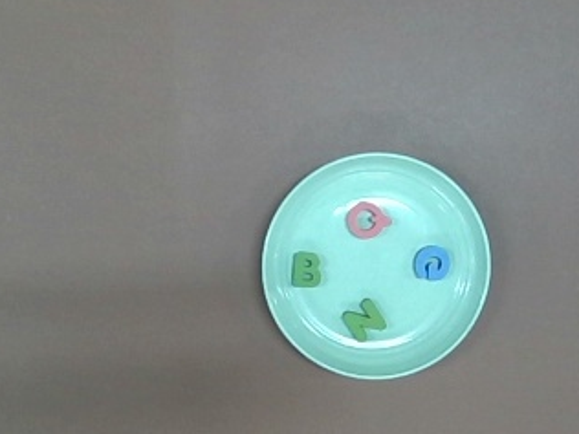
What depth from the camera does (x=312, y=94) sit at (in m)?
0.628

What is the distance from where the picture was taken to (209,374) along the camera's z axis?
2.110ft

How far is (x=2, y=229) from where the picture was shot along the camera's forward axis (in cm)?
63.9

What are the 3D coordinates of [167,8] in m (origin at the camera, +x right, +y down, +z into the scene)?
(-0.105, -0.180, 0.626)

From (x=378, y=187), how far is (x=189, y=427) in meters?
0.279

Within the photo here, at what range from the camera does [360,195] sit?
62.8 cm

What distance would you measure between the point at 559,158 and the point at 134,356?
0.421 m

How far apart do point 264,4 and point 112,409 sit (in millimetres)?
388

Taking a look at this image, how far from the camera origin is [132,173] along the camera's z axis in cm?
63.4

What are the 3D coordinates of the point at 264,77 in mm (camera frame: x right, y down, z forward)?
(-21, -121, 628)

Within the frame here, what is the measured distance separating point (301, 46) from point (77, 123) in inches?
8.16

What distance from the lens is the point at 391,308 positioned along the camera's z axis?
2.076 feet

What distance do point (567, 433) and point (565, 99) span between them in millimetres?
304

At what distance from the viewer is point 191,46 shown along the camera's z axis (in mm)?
627

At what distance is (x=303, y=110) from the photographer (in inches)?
24.77

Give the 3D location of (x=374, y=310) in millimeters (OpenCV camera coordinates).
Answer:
(76, 84, 632)

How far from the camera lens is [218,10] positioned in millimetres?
625

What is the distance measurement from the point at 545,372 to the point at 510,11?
0.323 metres
